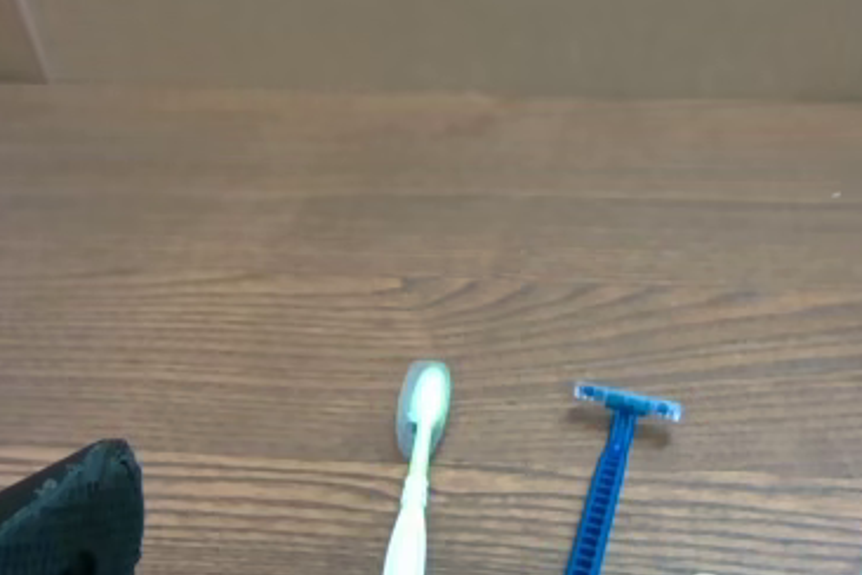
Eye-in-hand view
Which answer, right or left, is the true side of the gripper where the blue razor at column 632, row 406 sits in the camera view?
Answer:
right
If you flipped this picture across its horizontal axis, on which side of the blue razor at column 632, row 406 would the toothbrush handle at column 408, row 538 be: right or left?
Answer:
left
